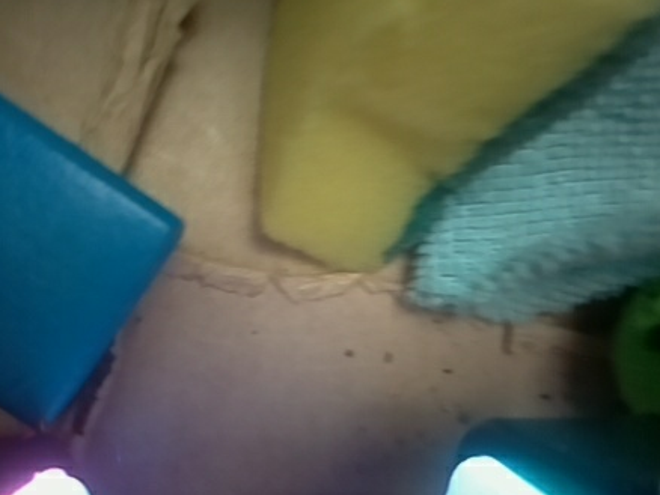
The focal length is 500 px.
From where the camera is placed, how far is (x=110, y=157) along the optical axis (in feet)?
0.225

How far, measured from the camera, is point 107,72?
2.83 inches

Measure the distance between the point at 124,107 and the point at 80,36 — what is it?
0.014 m

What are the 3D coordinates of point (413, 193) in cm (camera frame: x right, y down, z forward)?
(1.1, -0.7, 7.1)

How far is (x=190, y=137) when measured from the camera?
79 mm

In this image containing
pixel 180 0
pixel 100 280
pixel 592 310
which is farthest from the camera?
pixel 592 310

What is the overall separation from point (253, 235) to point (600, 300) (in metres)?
0.071

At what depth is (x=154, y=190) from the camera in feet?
0.250

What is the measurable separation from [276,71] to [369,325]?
0.146 ft

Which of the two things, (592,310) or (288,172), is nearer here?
(288,172)

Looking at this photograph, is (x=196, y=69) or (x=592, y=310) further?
(x=592, y=310)

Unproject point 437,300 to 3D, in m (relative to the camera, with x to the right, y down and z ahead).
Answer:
(0.017, 0.008, 0.082)

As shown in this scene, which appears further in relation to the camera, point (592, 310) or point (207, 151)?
point (592, 310)

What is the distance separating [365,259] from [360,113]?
31 mm

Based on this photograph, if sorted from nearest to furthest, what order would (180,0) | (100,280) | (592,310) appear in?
(100,280) < (180,0) < (592,310)

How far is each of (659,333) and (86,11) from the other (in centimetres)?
10.0

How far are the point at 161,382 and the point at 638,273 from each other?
0.078 metres

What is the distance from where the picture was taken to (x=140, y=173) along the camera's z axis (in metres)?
0.076

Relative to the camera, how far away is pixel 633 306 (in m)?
0.085

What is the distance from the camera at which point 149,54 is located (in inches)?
2.88

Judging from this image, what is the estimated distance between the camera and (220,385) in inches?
3.08

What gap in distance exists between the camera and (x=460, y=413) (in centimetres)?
9.4

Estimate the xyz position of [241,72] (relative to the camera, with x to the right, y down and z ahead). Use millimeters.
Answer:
(-14, -28, 82)
